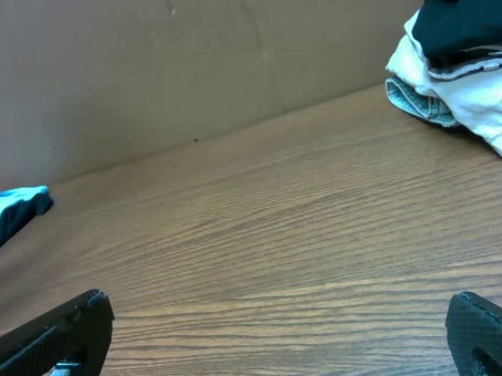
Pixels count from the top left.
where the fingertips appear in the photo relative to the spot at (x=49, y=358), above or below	Above.
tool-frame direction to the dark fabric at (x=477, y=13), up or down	Up.
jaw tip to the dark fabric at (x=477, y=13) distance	32.8 centimetres.
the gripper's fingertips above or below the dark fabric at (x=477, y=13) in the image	Below.
